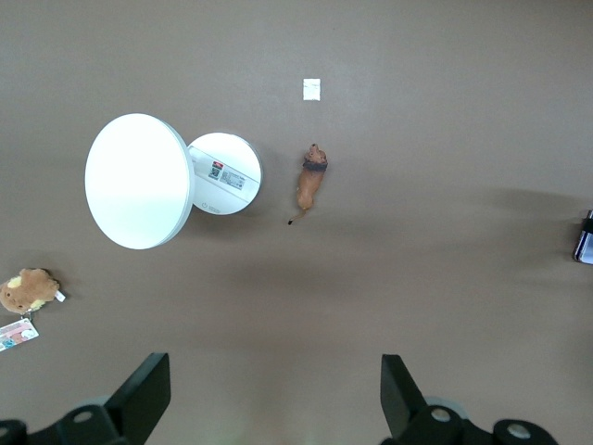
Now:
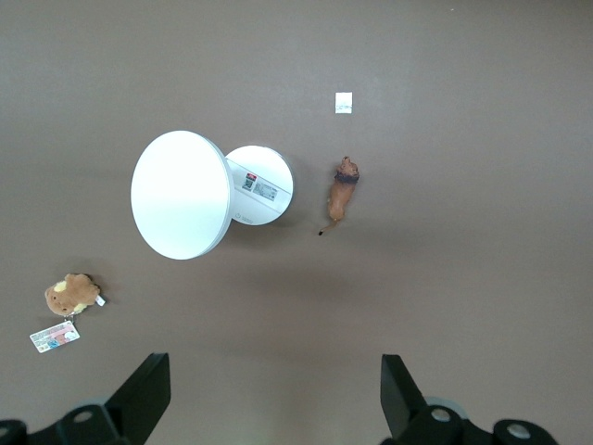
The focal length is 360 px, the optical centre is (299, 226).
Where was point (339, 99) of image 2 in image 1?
[307, 86]
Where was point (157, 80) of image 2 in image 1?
[115, 62]
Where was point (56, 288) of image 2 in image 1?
[9, 284]
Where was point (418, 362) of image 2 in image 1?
[388, 349]
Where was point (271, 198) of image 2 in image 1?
[239, 187]
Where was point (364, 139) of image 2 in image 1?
[333, 127]
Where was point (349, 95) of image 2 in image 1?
[317, 81]
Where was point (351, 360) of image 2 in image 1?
[322, 349]
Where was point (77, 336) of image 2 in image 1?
[35, 334]
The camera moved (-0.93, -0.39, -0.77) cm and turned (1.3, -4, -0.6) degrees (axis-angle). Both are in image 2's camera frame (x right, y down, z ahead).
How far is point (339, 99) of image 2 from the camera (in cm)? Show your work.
In image 1: (307, 86)
Lens distortion: small
With the camera's turn undone = (307, 86) rotated by (-1.3, 4, 0.6) degrees = (333, 95)
Shift in x = 333 - 339 = -6 px, too small to triangulate
Estimated depth ≈ 53.0 cm
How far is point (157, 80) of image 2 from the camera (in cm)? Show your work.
In image 1: (115, 62)
Lens distortion: small
With the camera's turn undone = (115, 62) rotated by (-1.3, 4, 0.6) degrees = (149, 75)
Shift in x = 149 - 157 = -8 px, too small to triangulate
Estimated depth ≈ 53.7 cm
